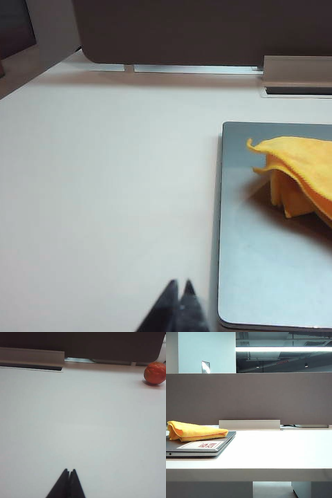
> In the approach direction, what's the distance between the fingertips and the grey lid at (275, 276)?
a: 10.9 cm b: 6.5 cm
a: 10.9 cm
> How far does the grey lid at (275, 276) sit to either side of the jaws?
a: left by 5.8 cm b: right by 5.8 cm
b: right by 5.8 cm
